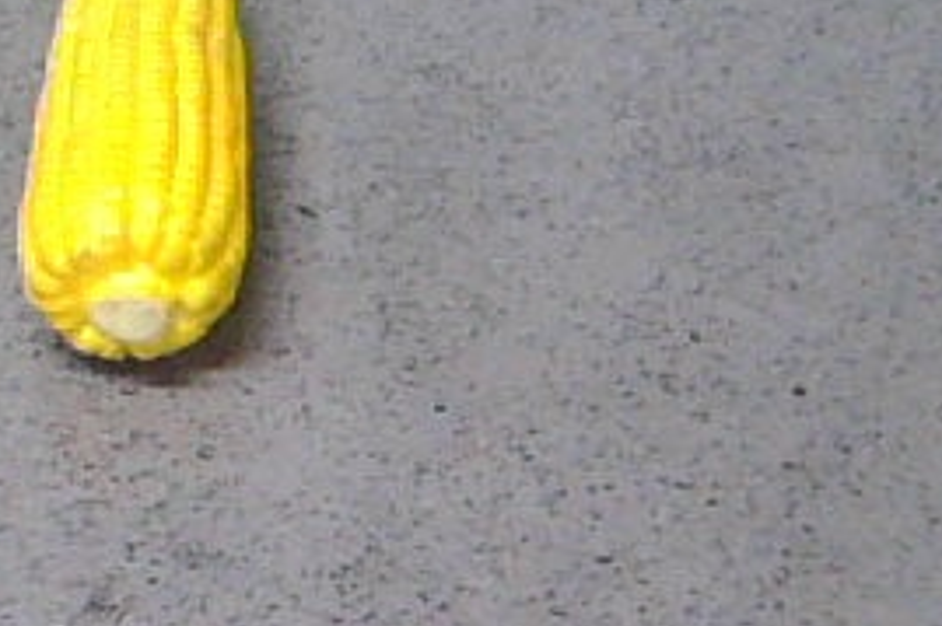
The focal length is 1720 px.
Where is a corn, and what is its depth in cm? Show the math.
Pixel: (145, 117)
Endpoints: (36, 118), (253, 118)
Size in the image = 253 - 36 = 217 px
Real size ~ 5.1 cm
Depth = focal length * real size / size in the image = 1720 * 5.1 / 217 = 40.4 cm
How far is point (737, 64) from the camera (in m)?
0.49
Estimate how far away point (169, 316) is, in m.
0.37
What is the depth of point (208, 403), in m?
0.39
